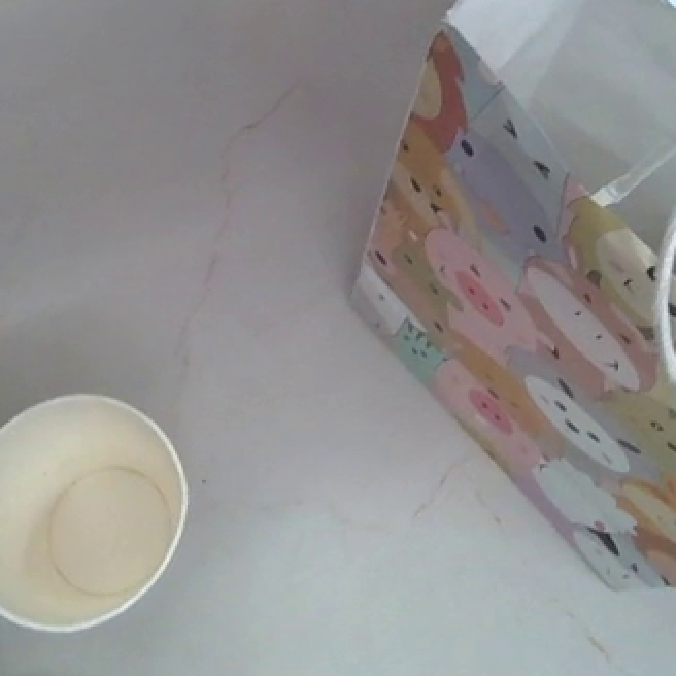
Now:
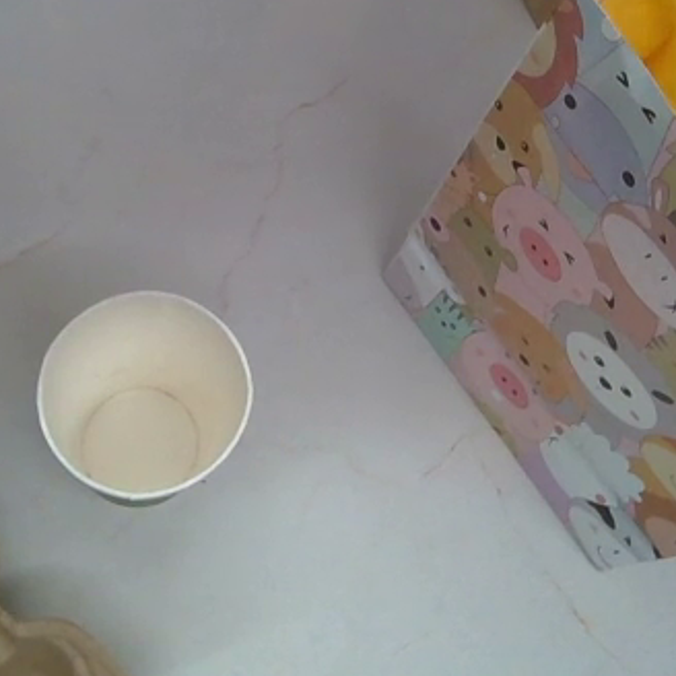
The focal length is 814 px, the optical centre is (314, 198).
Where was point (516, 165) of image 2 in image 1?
[434, 209]
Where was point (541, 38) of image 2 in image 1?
[425, 77]
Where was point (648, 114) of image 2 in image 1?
[541, 168]
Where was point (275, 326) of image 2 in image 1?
[239, 377]
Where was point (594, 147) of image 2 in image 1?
[500, 197]
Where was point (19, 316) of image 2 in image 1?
out of view
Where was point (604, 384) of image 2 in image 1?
[572, 427]
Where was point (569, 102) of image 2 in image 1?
[466, 148]
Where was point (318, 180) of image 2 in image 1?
[270, 208]
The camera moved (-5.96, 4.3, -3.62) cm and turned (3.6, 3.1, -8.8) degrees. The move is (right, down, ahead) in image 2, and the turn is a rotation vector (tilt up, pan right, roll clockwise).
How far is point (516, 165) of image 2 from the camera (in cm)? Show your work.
Same point in image 1: (434, 209)
Lens distortion: small
With the camera's turn undone = (434, 209) rotated by (-3.6, -3.1, 8.8) degrees = (383, 275)
Disparity in x = 383 - 516 = -133 px
Pixels from centre = 383 - 314 = 69 px
Depth = (focal length · move right - pixels from centre · move ahead) / disparity = (814 · (-5.96) - 69 · (-3.62)) / (-133) = (-4851.44 - (-249.78)) / (-133) = -4601.66 / (-133) = 34.6 cm
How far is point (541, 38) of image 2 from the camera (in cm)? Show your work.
Same point in image 1: (425, 77)
Lens distortion: small
With the camera's turn undone = (425, 77) rotated by (-3.6, -3.1, 8.8) degrees = (393, 144)
Disparity in x = 393 - 541 = -148 px
Pixels from centre = 393 - 314 = 79 px
Depth = (focal length · move right - pixels from centre · move ahead) / disparity = (814 · (-5.96) - 79 · (-3.62)) / (-148) = (-4851.44 - (-285.98)) / (-148) = -4565.46 / (-148) = 30.8 cm
